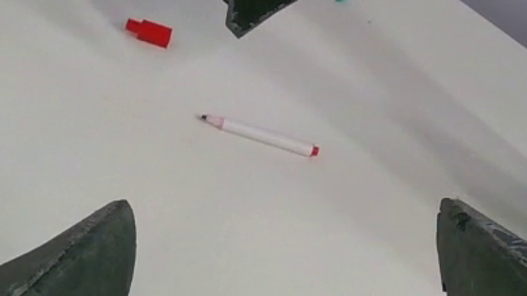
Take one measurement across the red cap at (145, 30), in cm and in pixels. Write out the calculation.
Real span ~ 3.5 cm
Endpoints: (126, 24), (170, 38)
Span in pixels = sqrt((170 - 126)**2 + (38 - 24)**2) = 46 px
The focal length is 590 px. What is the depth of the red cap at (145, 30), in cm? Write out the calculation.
Distance from the camera = focal length * real span / span in pixels = 590 * 3.5 / 46 = 44.9 cm
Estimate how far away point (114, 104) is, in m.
0.393
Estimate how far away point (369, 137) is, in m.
0.464
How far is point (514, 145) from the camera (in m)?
0.531
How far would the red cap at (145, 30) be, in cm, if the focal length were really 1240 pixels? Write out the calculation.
Distance from the camera = focal length * real span / span in pixels = 1240 * 3.5 / 46 = 94.3 cm
